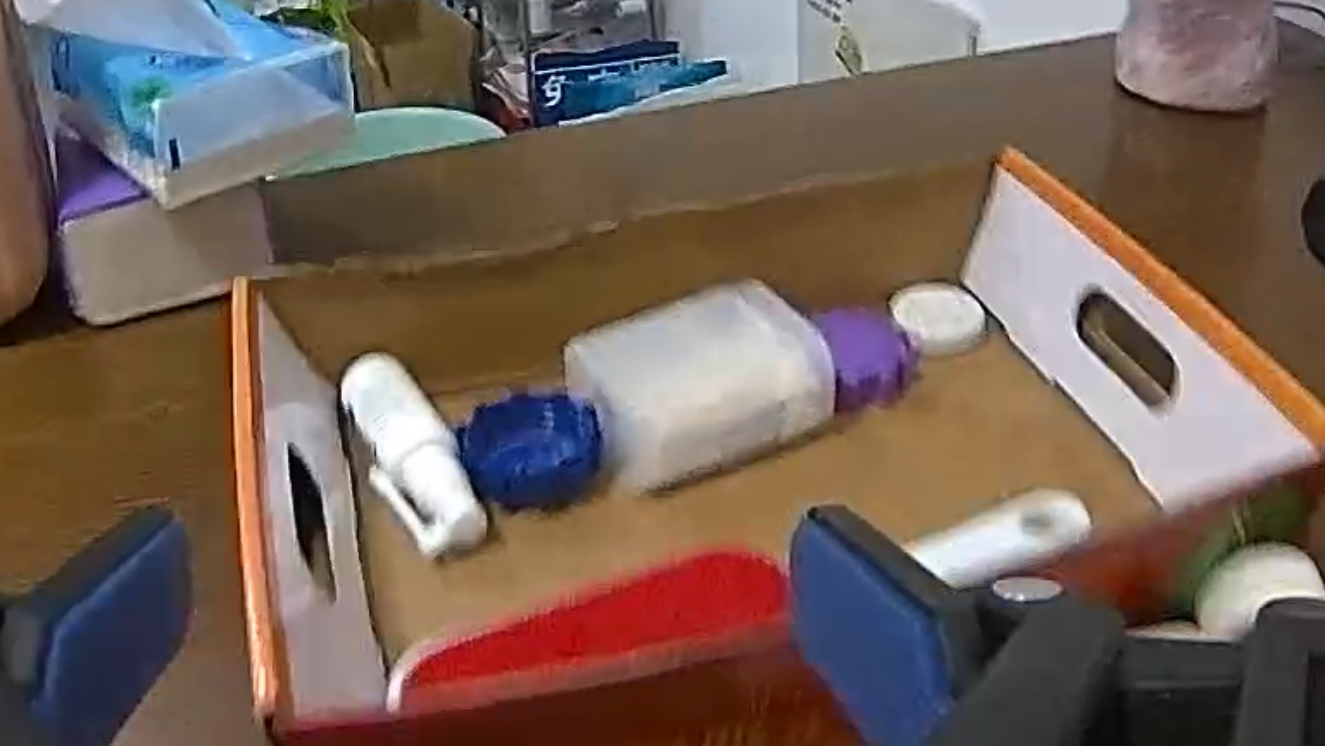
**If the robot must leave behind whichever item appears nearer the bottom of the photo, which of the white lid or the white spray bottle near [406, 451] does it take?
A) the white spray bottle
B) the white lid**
B) the white lid

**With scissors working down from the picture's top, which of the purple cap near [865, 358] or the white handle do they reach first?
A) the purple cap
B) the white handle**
A) the purple cap

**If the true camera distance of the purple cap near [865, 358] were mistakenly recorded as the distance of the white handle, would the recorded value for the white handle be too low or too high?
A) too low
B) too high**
B) too high

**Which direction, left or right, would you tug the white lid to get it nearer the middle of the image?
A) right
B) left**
B) left

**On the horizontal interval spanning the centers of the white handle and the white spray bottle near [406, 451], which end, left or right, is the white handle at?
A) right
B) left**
A) right

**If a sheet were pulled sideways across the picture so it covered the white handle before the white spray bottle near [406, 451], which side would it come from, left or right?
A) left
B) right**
B) right

